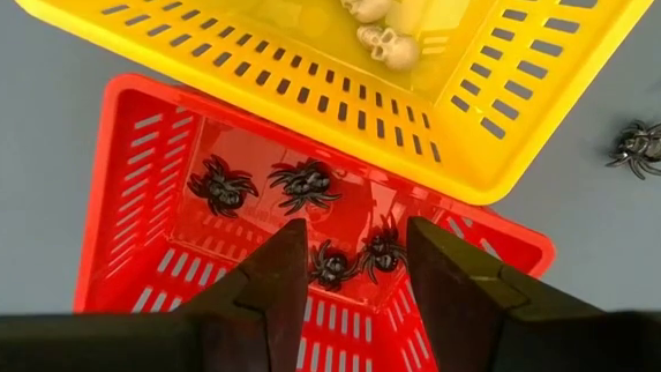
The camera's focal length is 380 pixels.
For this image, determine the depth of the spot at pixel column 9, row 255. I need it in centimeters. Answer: Approximately 20.8cm.
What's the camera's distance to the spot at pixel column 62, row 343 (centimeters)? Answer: 3.5cm or so.
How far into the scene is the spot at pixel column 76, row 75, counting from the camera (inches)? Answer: I'd say 6.4in.
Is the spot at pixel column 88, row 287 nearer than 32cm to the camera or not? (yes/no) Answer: yes
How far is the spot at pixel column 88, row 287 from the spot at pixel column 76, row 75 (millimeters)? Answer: About 93mm.
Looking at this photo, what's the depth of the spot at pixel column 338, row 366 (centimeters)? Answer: Estimated at 18.3cm.
